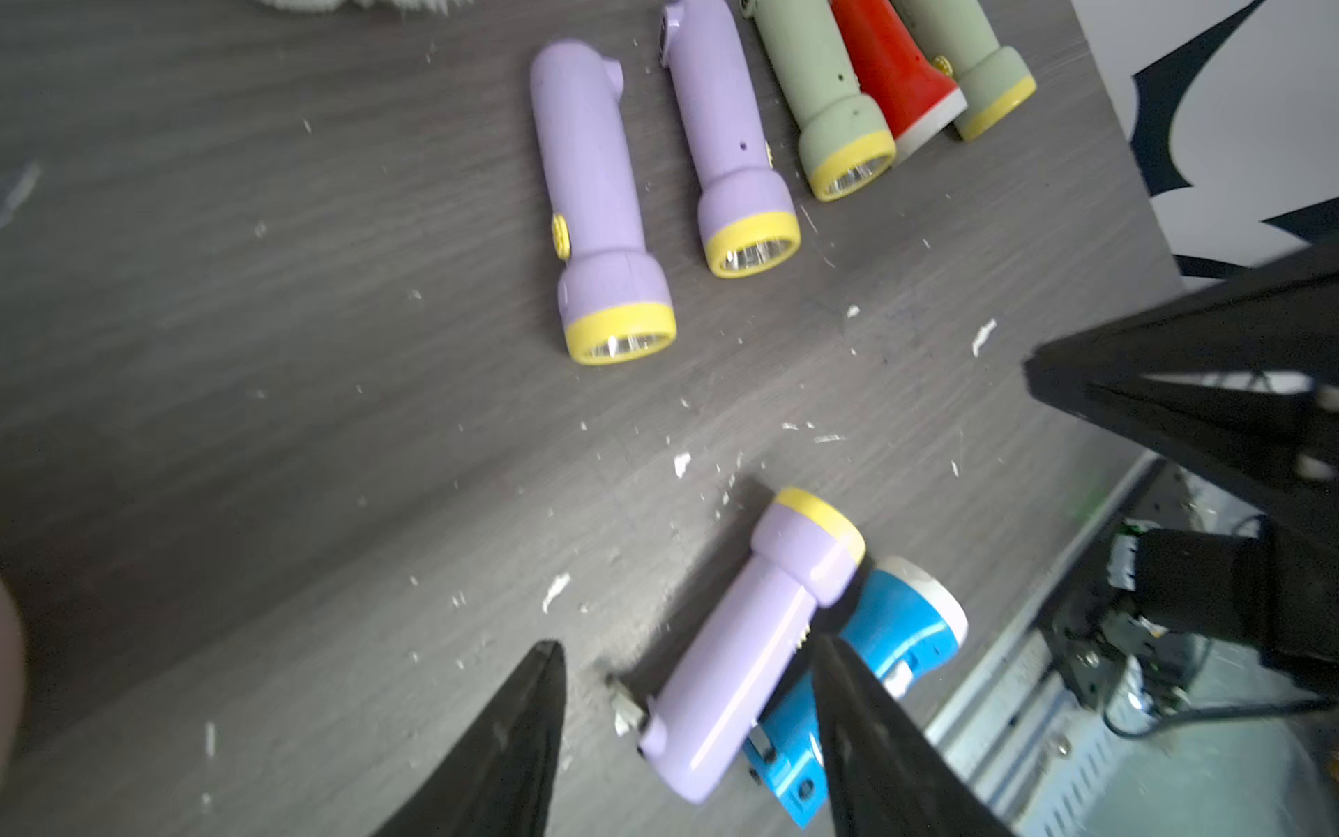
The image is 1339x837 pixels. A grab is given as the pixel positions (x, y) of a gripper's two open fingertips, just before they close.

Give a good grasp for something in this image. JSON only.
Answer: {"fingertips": [[515, 232], [644, 215]]}

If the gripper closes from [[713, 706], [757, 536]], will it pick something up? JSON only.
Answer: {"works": false, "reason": "too_narrow"}

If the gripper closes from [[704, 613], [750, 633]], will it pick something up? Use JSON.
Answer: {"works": false, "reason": "too_narrow"}

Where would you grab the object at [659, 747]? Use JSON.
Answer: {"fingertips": [[706, 495], [831, 625]]}

